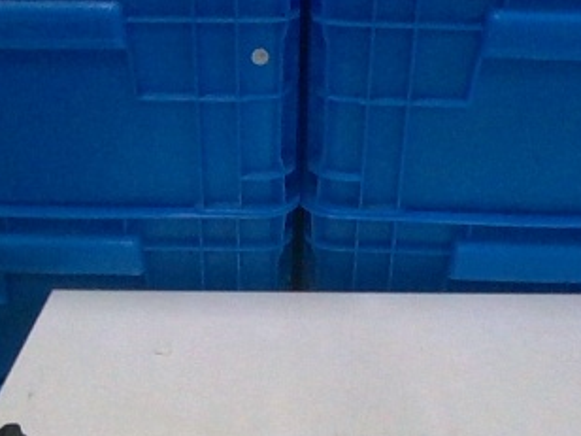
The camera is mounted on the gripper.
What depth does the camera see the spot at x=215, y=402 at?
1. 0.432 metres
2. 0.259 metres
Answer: 1
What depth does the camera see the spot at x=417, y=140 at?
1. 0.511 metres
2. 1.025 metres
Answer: 1
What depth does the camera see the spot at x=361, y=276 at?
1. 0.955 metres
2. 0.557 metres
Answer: 2
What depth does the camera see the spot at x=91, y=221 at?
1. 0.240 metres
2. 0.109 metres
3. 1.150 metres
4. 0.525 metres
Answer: 4
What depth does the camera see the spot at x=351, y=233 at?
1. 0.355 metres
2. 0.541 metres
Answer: 2
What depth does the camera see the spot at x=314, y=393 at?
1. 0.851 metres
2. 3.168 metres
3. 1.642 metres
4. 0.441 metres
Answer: 4
